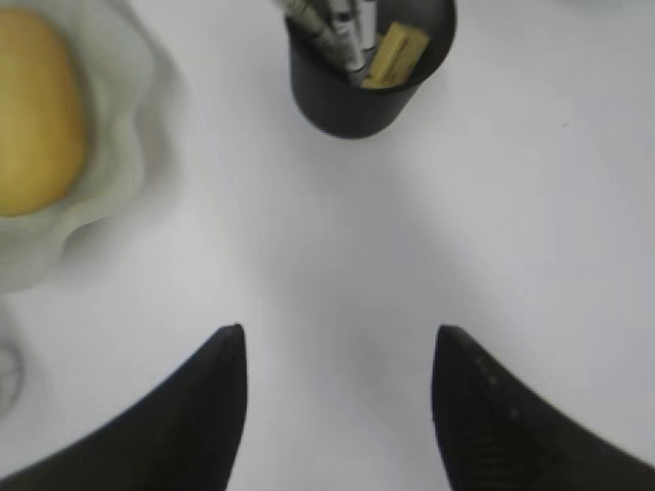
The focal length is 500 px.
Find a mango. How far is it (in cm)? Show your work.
Location: (31, 114)
Opposite edges: (43, 19), (43, 207)
Size in pixels = 207 − 19 = 188 px
Physical size ≈ 10.5 cm
Distance from the camera = focal length × physical size / size in pixels = 500 × 10.5 / 188 = 27.9 cm
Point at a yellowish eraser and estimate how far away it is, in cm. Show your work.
Location: (396, 53)
Opposite edges: (377, 51), (413, 68)
Size in pixels = √((413 − 377)² + (68 − 51)²) = 40 px
Physical size ≈ 2.2 cm
Distance from the camera = focal length × physical size / size in pixels = 500 × 2.2 / 40 = 27.5 cm
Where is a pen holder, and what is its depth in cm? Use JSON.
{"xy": [348, 97], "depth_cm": 25.4}
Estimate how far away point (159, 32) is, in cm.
32.8
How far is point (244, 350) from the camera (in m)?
0.11
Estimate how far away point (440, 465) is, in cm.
32.9
